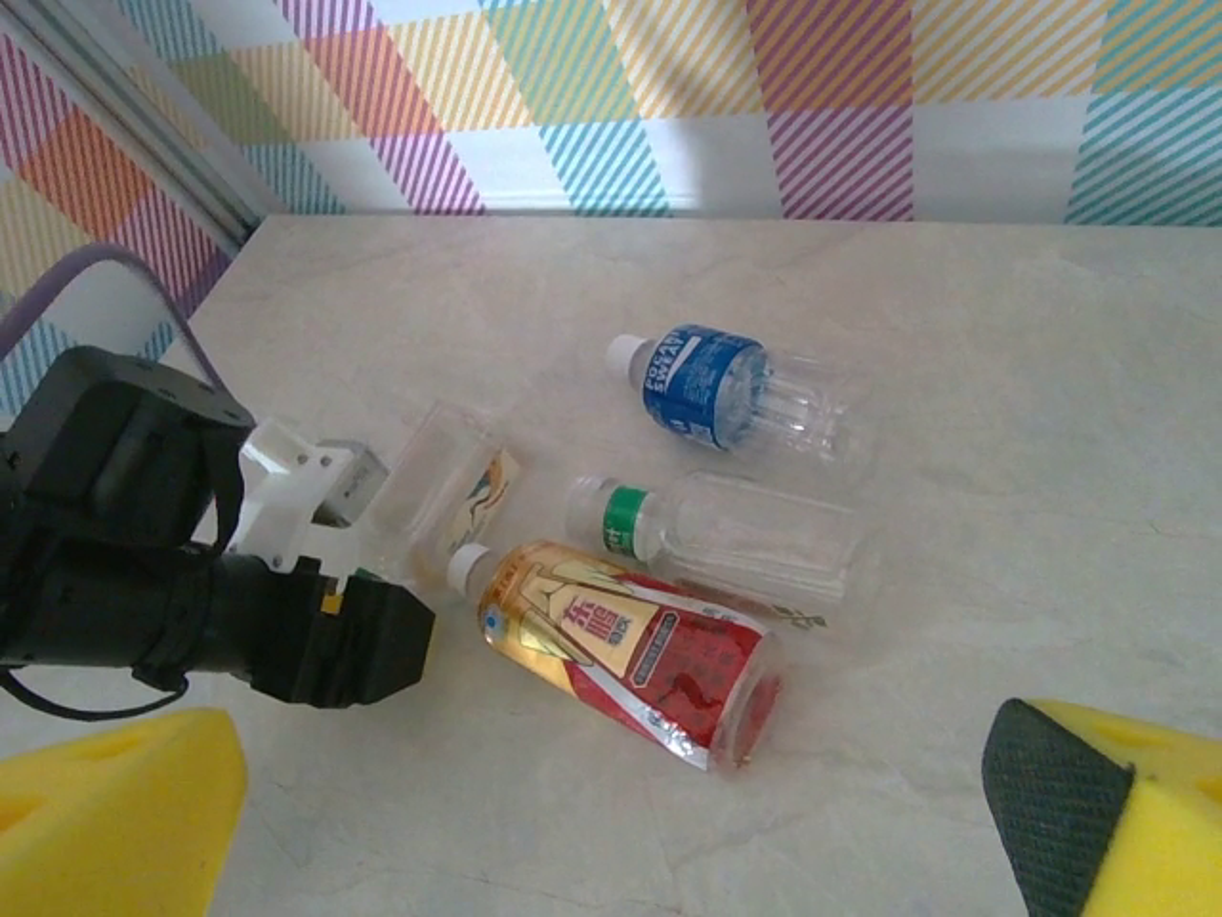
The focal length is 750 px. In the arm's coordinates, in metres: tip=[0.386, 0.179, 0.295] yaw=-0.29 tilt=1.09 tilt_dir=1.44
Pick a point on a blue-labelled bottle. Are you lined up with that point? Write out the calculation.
Blue-labelled bottle: at (716, 383)
Going straight down, the gripper lands at: (818, 907)
Offset right in the picture ≈ -0.008 m
Offset up in the picture ≈ 0.233 m
Picture right, in the arm's axes = (cos(yaw), sin(yaw)) = (cos(-0.29), sin(-0.29)) = (0.958, -0.286)
Picture up, in the arm's axes = (-sin(yaw), cos(yaw)) = (0.286, 0.958)
Move = offset right × picture right + offset up × picture up = -0.008 × (0.958, -0.286) + 0.233 × (0.286, 0.958) = (0.059, 0.226) m
New position = tip + move = (0.386, 0.179) + (0.059, 0.226) = (0.445, 0.405) m
Length of the move = √(0.059² + 0.226²) = 0.234 m
Lined up (within 0.02 m)? 0.234 ≥ 0.02, so no
